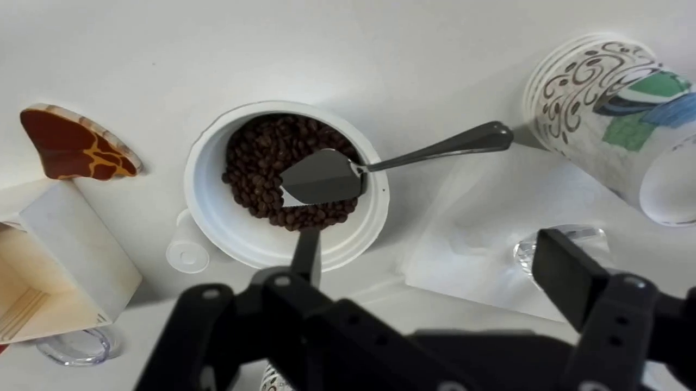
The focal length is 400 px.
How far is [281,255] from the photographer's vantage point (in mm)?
369

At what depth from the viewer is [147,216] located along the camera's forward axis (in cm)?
38.9

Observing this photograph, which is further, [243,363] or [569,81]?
[569,81]

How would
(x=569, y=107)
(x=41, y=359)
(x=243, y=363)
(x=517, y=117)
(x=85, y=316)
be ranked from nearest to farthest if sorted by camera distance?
1. (x=243, y=363)
2. (x=569, y=107)
3. (x=517, y=117)
4. (x=85, y=316)
5. (x=41, y=359)

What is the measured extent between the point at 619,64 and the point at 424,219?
0.633 feet

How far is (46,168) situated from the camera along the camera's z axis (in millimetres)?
354

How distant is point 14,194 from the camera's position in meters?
0.356

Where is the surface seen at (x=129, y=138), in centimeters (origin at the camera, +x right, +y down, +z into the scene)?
(-18.9, -5.0, 34.1)

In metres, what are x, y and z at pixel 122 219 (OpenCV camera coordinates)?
(-0.223, 0.021, 0.392)

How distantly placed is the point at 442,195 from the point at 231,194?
191 millimetres

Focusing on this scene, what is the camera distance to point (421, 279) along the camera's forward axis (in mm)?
420

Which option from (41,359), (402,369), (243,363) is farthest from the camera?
(41,359)

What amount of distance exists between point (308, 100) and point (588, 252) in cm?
29.4

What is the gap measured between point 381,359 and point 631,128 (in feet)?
0.691

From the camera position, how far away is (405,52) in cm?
29.5

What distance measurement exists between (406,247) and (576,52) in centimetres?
21.9

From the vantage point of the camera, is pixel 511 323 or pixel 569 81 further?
pixel 511 323

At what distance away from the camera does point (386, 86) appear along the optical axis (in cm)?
31.0

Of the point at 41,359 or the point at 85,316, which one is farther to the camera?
the point at 41,359

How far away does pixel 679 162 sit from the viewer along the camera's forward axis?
196 millimetres

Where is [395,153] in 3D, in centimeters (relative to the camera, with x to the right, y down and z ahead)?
(3.9, -3.7, 34.3)

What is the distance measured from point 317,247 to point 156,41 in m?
0.243

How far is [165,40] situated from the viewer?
0.295 meters
